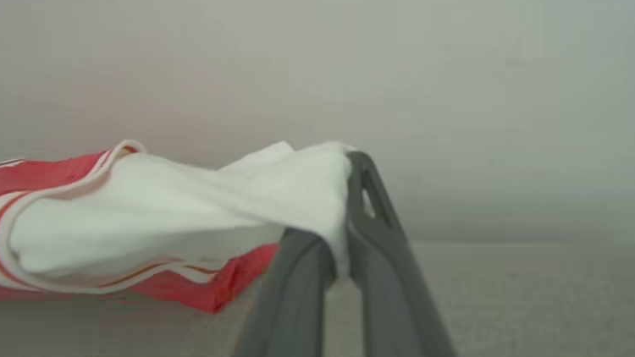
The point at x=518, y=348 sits 0.25 metres from the camera.
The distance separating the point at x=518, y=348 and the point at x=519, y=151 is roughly 0.19 metres.
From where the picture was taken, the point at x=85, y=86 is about 0.35 metres away.
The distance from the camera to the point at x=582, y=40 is 0.29 metres.
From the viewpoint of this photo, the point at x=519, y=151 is 0.37 metres away.
